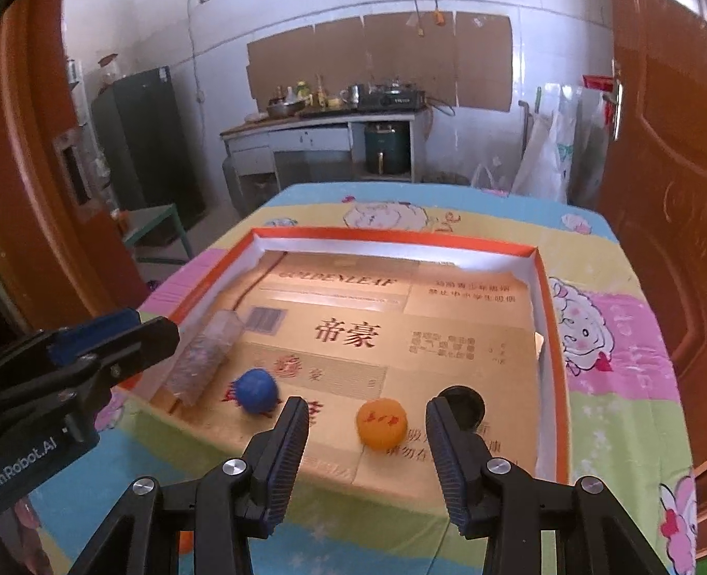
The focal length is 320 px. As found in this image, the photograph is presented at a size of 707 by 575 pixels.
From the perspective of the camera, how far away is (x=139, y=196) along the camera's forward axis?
6.624ft

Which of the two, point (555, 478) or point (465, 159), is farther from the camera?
point (465, 159)

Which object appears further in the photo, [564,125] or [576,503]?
[564,125]

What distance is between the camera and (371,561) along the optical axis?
0.115 meters

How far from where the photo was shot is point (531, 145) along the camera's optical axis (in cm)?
123.0

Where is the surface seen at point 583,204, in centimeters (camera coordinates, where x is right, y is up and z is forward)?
(107.2, 43.0, 119.6)

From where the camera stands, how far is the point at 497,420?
0.166m

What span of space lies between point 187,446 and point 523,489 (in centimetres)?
20.4

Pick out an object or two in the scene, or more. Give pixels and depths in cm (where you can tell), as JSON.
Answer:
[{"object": "round orange plastic cap", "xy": [382, 424], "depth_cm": 16.6}, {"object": "cartoon-printed cloth", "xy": [630, 351], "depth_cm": 18.7}, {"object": "clear rectangular plastic box", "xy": [210, 354]}, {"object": "small black cap", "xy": [467, 408], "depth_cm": 16.6}]

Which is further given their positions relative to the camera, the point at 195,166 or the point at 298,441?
the point at 195,166

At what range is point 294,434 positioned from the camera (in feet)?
0.311

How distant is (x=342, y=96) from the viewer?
184.3 cm

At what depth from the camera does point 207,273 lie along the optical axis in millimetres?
288

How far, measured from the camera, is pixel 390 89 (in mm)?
1427

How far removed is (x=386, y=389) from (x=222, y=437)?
11.4cm

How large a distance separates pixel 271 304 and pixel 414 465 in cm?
17.9

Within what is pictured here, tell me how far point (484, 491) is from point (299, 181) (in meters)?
2.144

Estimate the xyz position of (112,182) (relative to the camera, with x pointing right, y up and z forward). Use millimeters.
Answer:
(-1974, 921, 1973)
